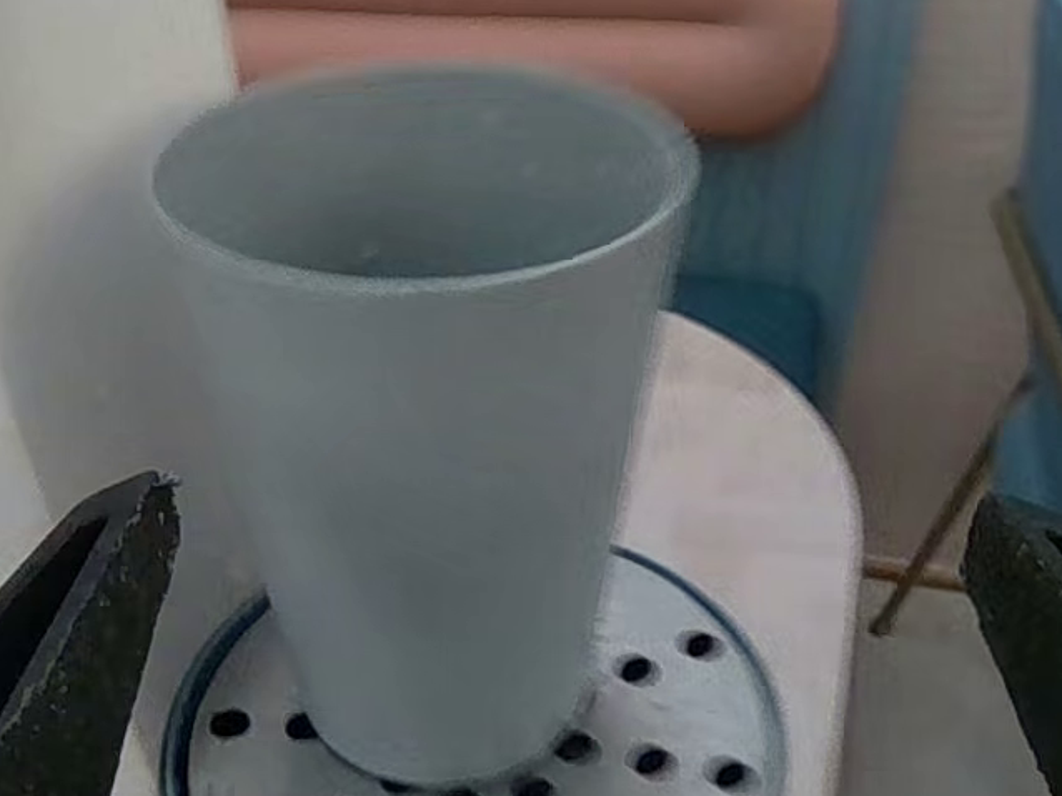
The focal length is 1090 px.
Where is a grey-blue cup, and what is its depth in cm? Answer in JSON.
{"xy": [423, 212], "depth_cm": 19.8}
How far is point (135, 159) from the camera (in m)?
0.175
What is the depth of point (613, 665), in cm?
23.9
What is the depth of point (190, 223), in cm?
16.4
